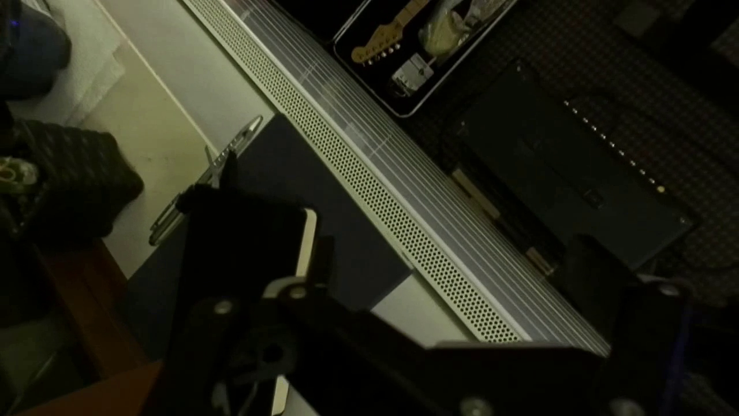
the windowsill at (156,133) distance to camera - 348 mm.
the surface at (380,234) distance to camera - 265 mm.
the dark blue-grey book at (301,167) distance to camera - 284 mm.
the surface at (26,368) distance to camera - 329 mm.
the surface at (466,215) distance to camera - 821 mm.
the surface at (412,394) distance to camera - 73 mm.
